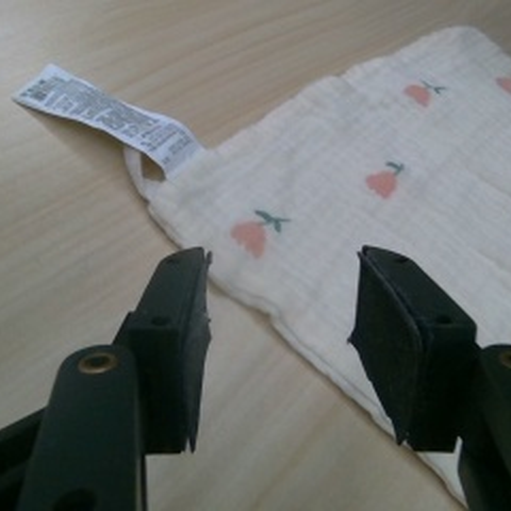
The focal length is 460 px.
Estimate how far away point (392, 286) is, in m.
0.086
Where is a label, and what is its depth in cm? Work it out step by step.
Position in the image: (109, 111)
Edge pixels: (31, 81), (193, 156)
Size in pixels = √((193 - 31)² + (156 - 81)²) = 179 px
Real size ≈ 8.8 cm
Distance from the camera = focal length · real size / size in pixels = 460 · 8.8 / 179 = 22.6 cm
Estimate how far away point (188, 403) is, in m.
0.077
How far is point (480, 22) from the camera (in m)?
0.333
